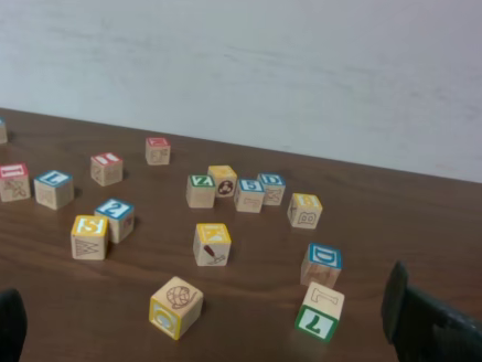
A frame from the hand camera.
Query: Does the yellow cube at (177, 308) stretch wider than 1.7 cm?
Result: yes
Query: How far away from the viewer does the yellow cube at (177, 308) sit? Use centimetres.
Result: roughly 27.0 cm
